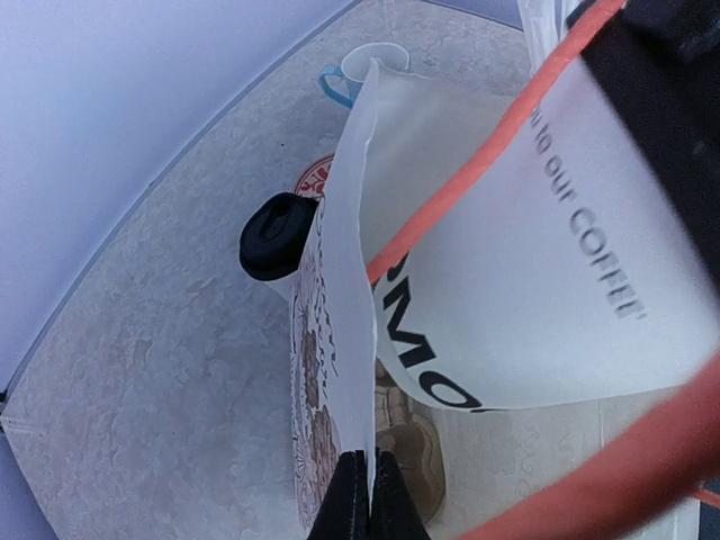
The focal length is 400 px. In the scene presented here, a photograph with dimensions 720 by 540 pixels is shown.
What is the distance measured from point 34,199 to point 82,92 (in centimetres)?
16.6

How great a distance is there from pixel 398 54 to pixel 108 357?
54.5 cm

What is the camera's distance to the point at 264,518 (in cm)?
35.2

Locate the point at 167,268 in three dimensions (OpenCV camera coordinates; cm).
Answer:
(-26.3, -0.3, 49.7)

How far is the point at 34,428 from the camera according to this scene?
43.8cm

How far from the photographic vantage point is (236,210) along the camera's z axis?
51.1 cm

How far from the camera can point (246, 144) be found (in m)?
0.559

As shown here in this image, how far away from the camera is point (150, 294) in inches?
19.11

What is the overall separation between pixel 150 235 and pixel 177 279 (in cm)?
10.0

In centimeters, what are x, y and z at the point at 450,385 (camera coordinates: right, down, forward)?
(2.4, 3.1, 10.4)

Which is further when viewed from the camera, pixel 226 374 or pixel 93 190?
pixel 93 190

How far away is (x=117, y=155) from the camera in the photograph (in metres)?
0.512

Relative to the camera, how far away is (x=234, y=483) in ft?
1.220

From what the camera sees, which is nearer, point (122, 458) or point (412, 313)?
point (412, 313)

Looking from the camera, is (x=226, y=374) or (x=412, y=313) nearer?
(x=412, y=313)

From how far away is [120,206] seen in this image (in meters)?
0.562

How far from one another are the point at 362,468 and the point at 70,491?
57.3cm
